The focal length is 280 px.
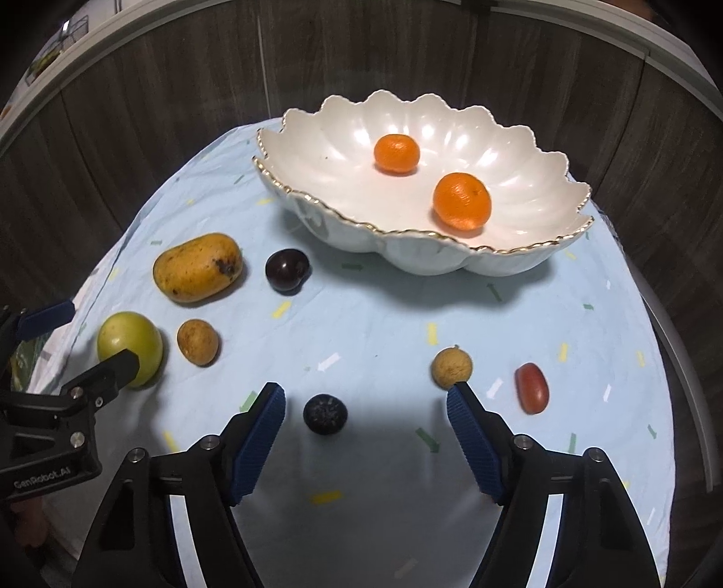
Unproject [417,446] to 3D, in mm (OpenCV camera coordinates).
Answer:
(26, 68, 126)

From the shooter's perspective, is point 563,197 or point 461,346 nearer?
point 461,346

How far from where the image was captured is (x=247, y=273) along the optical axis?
18.7 cm

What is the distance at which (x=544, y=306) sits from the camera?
0.572 ft

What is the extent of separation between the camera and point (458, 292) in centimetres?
18.1

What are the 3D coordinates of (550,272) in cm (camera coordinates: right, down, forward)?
(15.3, -3.2, 19.3)

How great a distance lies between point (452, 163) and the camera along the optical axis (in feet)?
0.885

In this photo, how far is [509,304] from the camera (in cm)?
17.6

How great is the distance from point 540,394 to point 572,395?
3.8cm

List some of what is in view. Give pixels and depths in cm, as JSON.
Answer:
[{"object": "small dark berry", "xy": [324, 413], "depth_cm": 12.6}, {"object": "tan longan-like fruit", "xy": [452, 367], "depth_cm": 13.3}, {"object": "red oblong fruit", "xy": [532, 387], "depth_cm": 13.2}, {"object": "scalloped white bowl", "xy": [326, 149], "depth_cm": 25.6}]

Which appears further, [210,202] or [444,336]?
[210,202]

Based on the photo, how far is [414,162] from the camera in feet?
0.777

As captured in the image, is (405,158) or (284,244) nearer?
(284,244)

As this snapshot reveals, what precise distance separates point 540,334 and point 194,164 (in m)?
0.423

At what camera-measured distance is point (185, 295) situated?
15.5 centimetres

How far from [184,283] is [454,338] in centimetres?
17.4

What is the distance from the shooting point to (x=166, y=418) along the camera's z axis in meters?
0.125

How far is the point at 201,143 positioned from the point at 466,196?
1.623 ft
